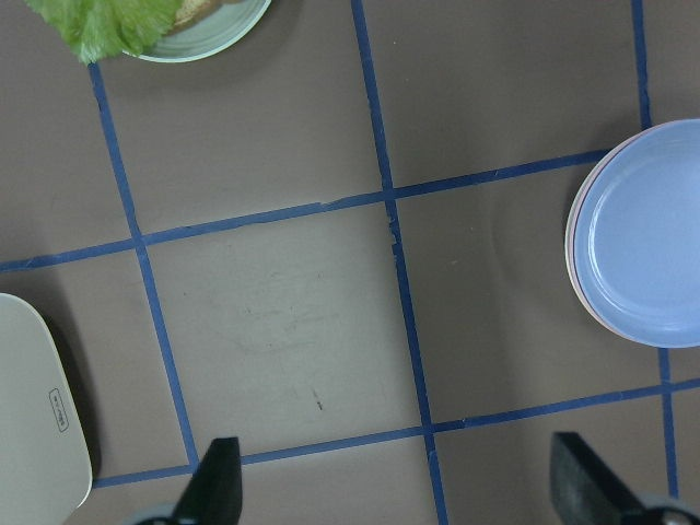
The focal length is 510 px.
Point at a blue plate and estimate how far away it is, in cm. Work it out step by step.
Location: (638, 224)
Edges: (636, 139), (636, 340)
Size in the image = 340 - 139 = 201 px
True size ≈ 18.1 cm
Distance from the camera = focal length · true size / size in the image = 510 · 18.1 / 201 = 45.9 cm
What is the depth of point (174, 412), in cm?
51.5
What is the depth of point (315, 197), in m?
0.48
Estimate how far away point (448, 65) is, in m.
0.46
